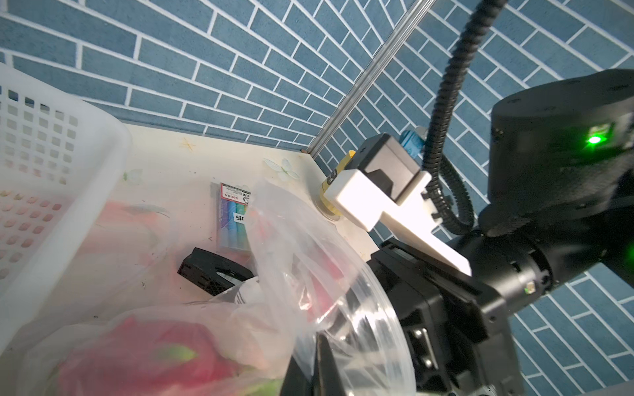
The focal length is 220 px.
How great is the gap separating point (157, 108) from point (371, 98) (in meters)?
0.583

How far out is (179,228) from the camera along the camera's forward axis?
1.065ft

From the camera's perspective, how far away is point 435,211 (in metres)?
0.140

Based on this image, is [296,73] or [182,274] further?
[296,73]

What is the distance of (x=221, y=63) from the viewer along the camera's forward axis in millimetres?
427

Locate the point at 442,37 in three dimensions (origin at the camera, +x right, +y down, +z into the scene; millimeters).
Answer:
(344, -426, 577)

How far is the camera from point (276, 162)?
2.018 feet

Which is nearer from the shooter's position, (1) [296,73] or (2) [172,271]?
(2) [172,271]

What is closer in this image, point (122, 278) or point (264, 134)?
point (122, 278)

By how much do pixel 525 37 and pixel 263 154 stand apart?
64.7cm

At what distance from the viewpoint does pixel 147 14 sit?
0.318 m

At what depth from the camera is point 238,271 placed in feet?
1.003

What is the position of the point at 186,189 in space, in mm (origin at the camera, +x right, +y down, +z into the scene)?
(-208, -36, 373)

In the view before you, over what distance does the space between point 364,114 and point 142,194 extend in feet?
2.111

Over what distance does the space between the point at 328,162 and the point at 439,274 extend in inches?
28.52

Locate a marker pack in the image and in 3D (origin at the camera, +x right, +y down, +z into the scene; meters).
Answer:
[233,219], at (-0.130, 0.013, 0.379)

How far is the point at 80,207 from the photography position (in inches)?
6.79

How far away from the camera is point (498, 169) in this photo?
0.453ft
